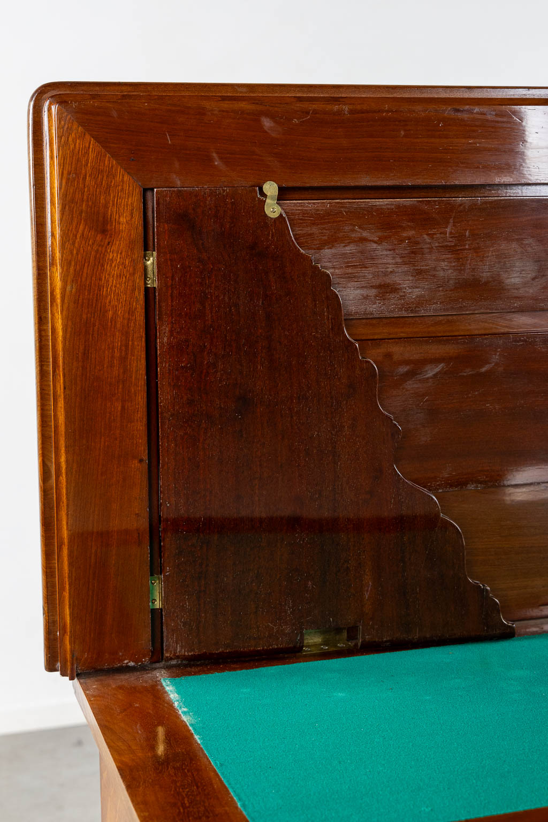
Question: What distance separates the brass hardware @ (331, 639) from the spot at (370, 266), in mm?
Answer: Approx. 290 mm

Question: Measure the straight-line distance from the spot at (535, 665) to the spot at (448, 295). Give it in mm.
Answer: Approx. 290 mm

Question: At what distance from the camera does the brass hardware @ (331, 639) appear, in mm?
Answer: Approx. 956 mm

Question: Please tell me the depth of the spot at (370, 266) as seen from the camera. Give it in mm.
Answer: Approx. 949 mm

